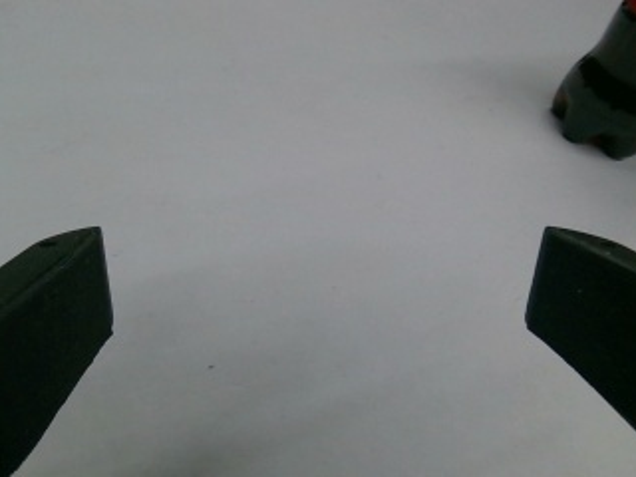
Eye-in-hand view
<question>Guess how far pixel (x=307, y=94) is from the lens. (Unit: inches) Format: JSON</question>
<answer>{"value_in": 8.9}</answer>
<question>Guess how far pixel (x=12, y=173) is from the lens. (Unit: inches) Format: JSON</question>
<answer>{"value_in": 6.1}</answer>
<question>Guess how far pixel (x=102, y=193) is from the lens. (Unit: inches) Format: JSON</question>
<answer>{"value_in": 6.3}</answer>
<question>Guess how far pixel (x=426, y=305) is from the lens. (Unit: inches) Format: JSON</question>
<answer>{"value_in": 6.5}</answer>
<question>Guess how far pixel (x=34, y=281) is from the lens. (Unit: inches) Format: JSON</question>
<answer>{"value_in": 2.6}</answer>
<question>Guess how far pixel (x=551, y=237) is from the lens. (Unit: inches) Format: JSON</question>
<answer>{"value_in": 3.6}</answer>
